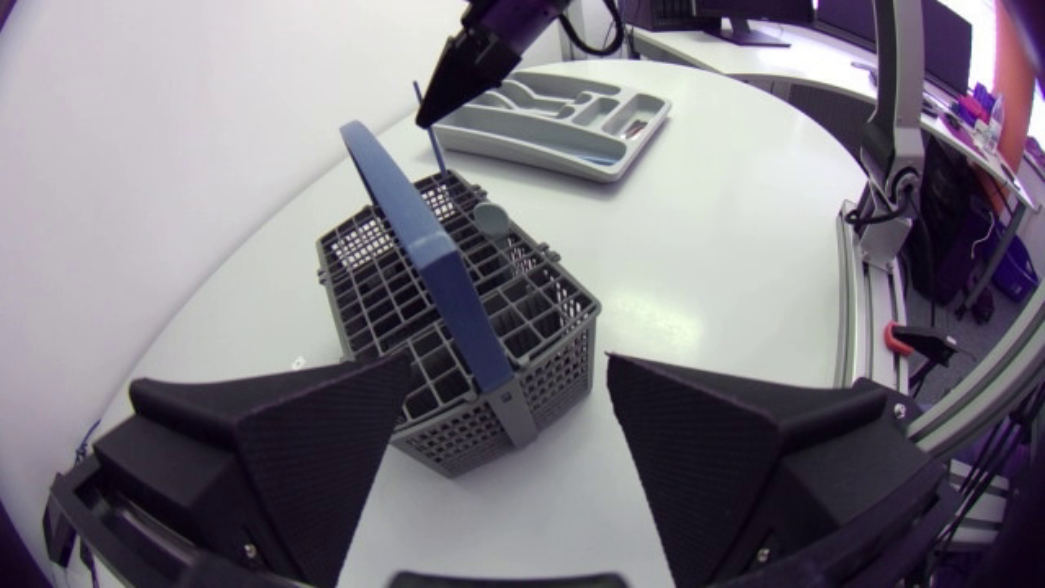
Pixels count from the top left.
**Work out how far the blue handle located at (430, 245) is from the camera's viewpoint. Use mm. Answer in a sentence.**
The camera sees the blue handle located at (430, 245) at a depth of 134 mm.

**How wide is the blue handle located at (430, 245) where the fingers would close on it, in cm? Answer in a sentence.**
The blue handle located at (430, 245) has a width of 1.7 cm.

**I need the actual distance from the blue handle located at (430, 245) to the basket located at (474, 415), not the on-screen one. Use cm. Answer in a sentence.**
The blue handle located at (430, 245) and the basket located at (474, 415) sit about 11.6 cm from each other.

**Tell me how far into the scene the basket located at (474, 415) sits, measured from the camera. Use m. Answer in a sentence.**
Along the camera's viewing axis, the basket located at (474, 415) is 0.201 m out.

